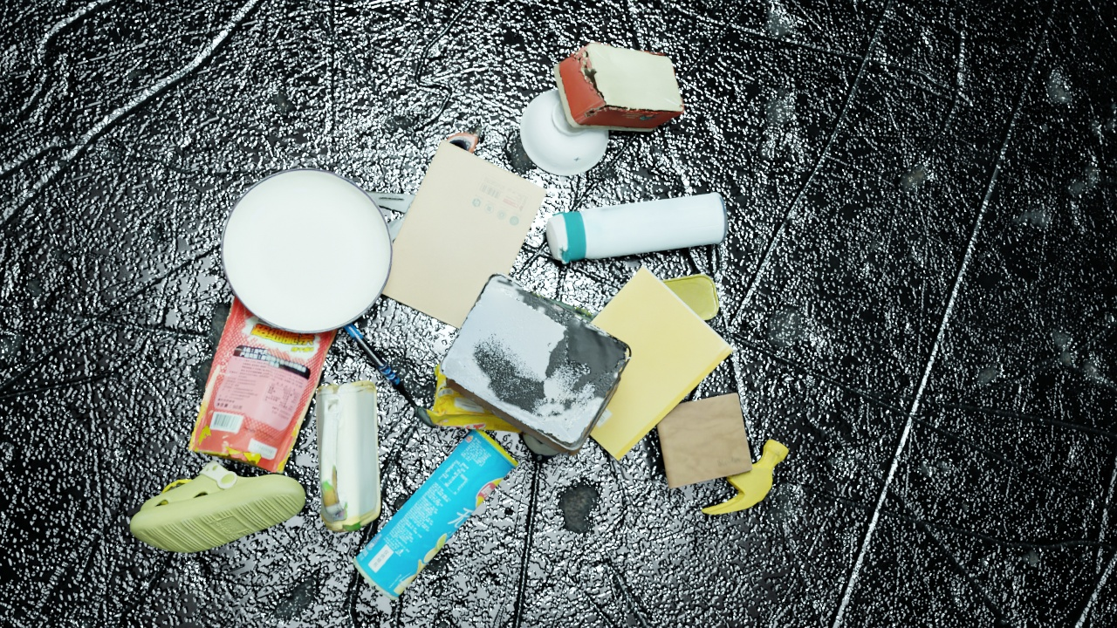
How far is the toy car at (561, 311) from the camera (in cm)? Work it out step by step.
Edge pixels: (519, 295), (592, 319)
Actual size across the line of sight ~ 9.6 cm
Size in the image = sqrt((592 - 519)**2 + (319 - 295)**2) = 77 px
Focal length ~ 800 px
Distance = focal length * actual size / size in the image = 800 * 9.6 / 77 = 99.7 cm
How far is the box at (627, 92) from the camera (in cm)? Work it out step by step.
Edge pixels: (557, 83), (679, 90)
Actual size across the line of sight ~ 15.1 cm
Size in the image = sqrt((679 - 557)**2 + (90 - 83)**2) = 122 px
Distance = focal length * actual size / size in the image = 800 * 15.1 / 122 = 99.0 cm
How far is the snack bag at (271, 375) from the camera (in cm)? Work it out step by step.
Edge pixels: (239, 300), (190, 450)
Actual size across the line of sight ~ 18.7 cm
Size in the image = sqrt((239 - 190)**2 + (450 - 300)**2) = 158 px
Distance = focal length * actual size / size in the image = 800 * 18.7 / 158 = 94.7 cm
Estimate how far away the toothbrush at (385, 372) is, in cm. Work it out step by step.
Edge pixels: (346, 324), (434, 427)
Actual size across the line of sight ~ 16.4 cm
Size in the image = sqrt((434 - 346)**2 + (427 - 324)**2) = 135 px
Distance = focal length * actual size / size in the image = 800 * 16.4 / 135 = 97.2 cm
